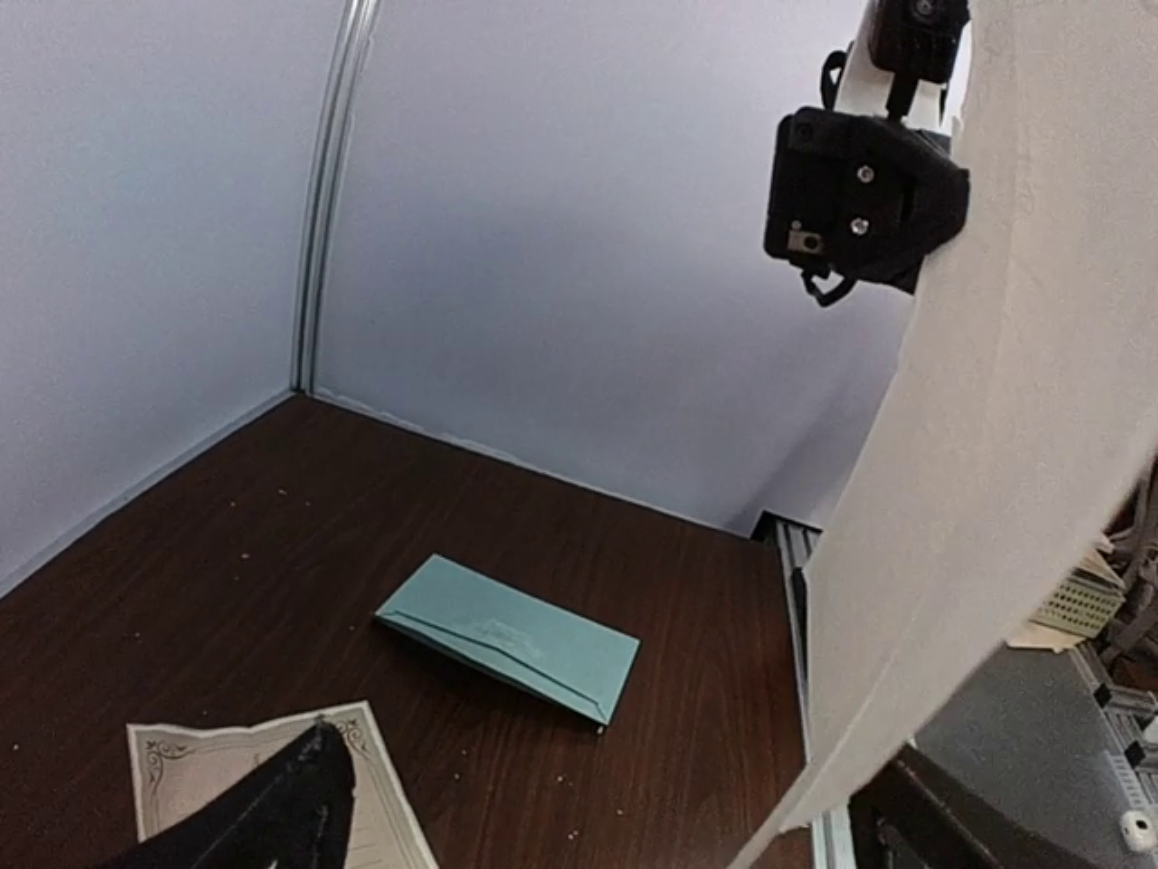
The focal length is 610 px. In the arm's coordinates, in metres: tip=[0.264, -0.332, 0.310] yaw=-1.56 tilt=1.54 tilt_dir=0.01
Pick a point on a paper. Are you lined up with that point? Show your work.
Paper: at (183, 768)
Where the gripper would land, going straight down: below the picture
Offset right in the picture ≈ -0.216 m
Offset up in the picture ≈ 0.118 m
Picture right, in the arm's axes = (cos(yaw), sin(yaw)) = (cos(-1.56), sin(-1.56)) = (0.011, -1.000)
Picture up, in the arm's axes = (-sin(yaw), cos(yaw)) = (1.000, 0.011)
Move = offset right * picture right + offset up * picture up = -0.216 * (0.011, -1.000) + 0.118 * (1.000, 0.011) = (0.116, 0.217) m
New position = tip + move = (0.264, -0.332) + (0.116, 0.217) = (0.380, -0.115) m
Length of the move = sqrt(0.116^2 + 0.217^2) = 0.246 m
Lined up (within 0.02 m)? 0.246 >= 0.02, so no
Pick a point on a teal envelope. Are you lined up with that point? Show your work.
Teal envelope: at (525, 641)
Where the gripper would land, going straight down: below the picture
Offset right in the picture ≈ 0.001 m
Offset up in the picture ≈ 0.330 m
Picture right, in the arm's axes = (cos(yaw), sin(yaw)) = (cos(-1.56), sin(-1.56)) = (0.011, -1.000)
Picture up, in the arm's axes = (-sin(yaw), cos(yaw)) = (1.000, 0.011)
Move = offset right * picture right + offset up * picture up = 0.001 * (0.011, -1.000) + 0.330 * (1.000, 0.011) = (0.330, 0.003) m
New position = tip + move = (0.264, -0.332) + (0.330, 0.003) = (0.594, -0.329) m
Length of the move = sqrt(0.330^2 + 0.003^2) = 0.330 m
Lined up (within 0.02 m)? 0.330 >= 0.02, so no
